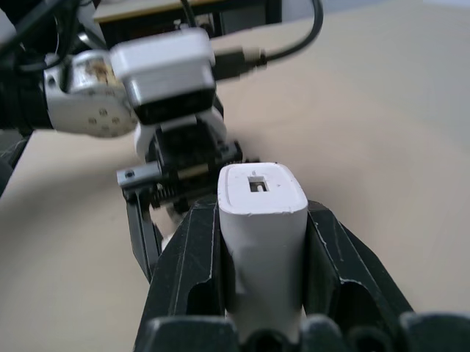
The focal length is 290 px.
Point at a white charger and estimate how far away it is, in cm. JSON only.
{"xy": [263, 203], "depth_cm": 6.9}
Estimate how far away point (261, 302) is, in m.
0.073
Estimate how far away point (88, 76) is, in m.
0.216
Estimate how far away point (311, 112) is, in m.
0.313
